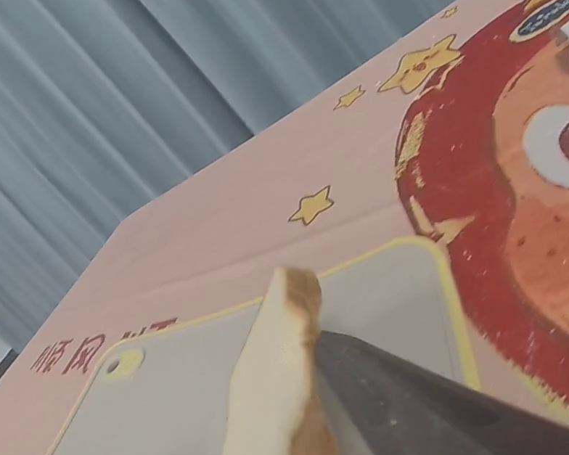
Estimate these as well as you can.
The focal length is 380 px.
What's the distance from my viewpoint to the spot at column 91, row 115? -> 1074 mm
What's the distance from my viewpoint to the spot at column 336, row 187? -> 275 mm
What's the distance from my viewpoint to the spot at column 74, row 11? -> 823 mm
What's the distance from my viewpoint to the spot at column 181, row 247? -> 369 mm
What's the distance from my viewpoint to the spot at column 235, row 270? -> 277 mm
